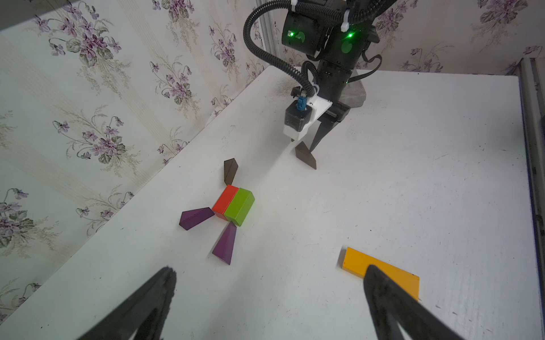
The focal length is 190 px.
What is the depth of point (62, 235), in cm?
41.9
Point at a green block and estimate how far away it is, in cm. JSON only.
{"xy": [237, 210], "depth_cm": 35.6}
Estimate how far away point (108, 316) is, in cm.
6.6
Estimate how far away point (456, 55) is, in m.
0.533
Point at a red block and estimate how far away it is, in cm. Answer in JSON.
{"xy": [220, 207], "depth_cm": 36.9}
